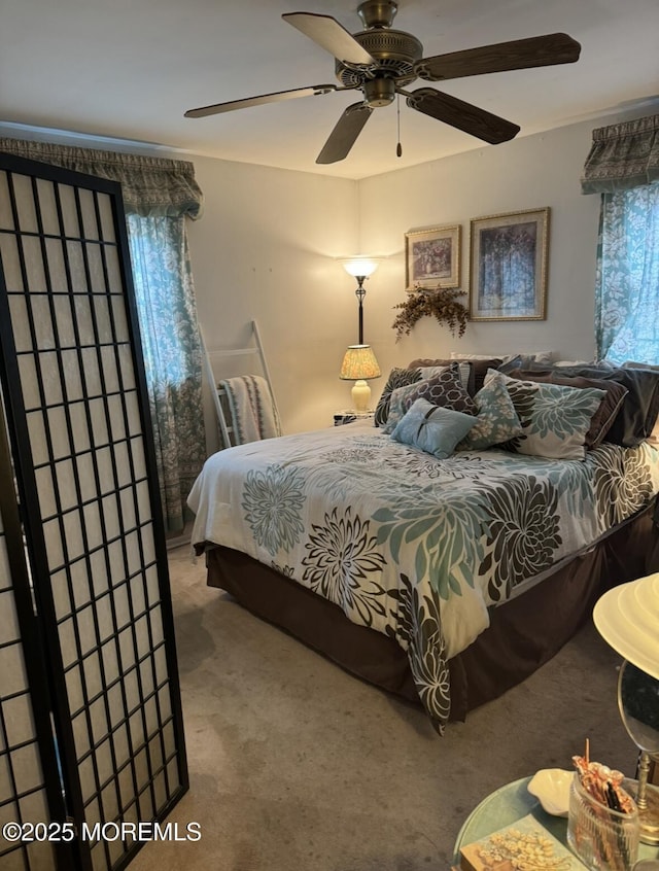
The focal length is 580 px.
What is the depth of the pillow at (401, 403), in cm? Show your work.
Edges: (426, 380), (383, 430)
Actual span: about 38.2 cm
Apparent span = sqrt((426 - 383)^2 + (430 - 380)^2) = 66 px
Depth = focal length * actual span / apparent span = 580 * 38.2 / 66 = 335.7 cm
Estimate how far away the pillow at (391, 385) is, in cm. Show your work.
Edges: (421, 368), (374, 426)
Actual span: about 44.9 cm
Apparent span = sqrt((421 - 374)^2 + (426 - 368)^2) = 75 px
Depth = focal length * actual span / apparent span = 580 * 44.9 / 75 = 347.2 cm
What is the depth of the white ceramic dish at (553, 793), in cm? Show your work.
Edges: (554, 768), (554, 816)
Actual span: about 9.9 cm
Apparent span = 816 - 768 = 48 px
Depth = focal length * actual span / apparent span = 580 * 9.9 / 48 = 119.6 cm
